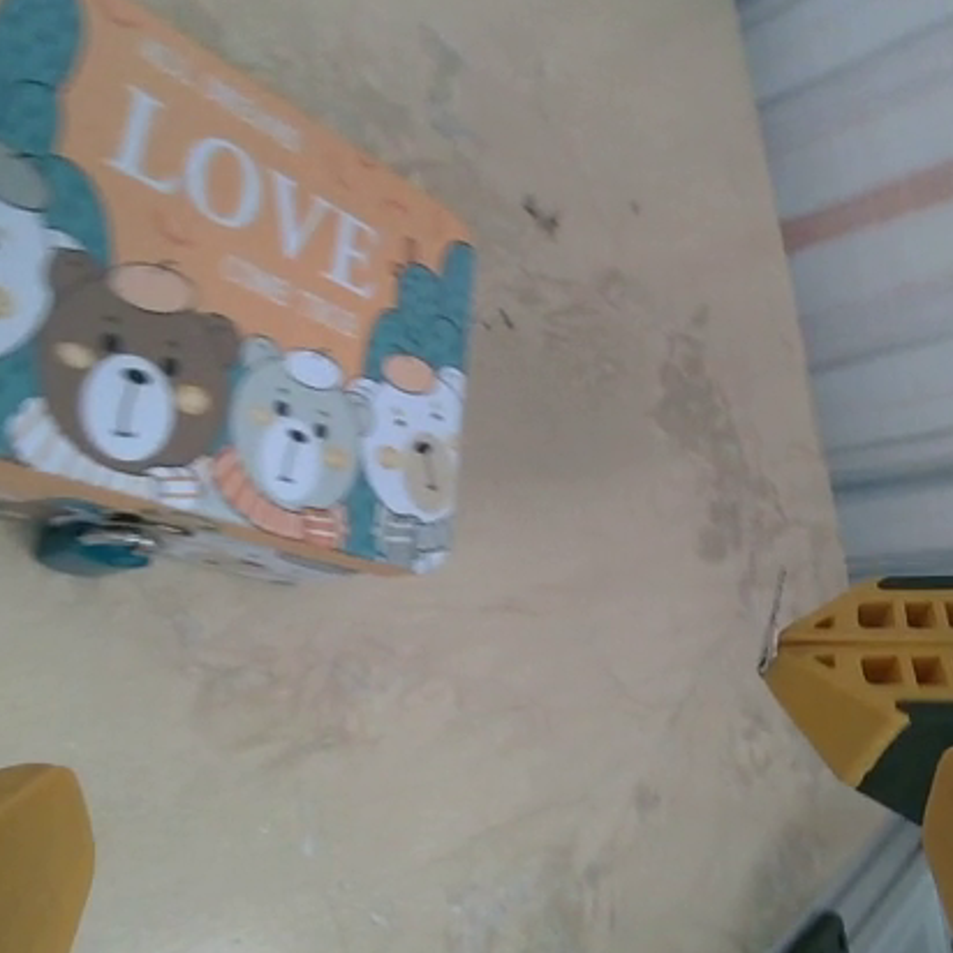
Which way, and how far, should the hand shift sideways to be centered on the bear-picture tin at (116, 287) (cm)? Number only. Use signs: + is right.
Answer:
-9.3
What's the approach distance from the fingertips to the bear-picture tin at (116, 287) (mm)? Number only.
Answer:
145
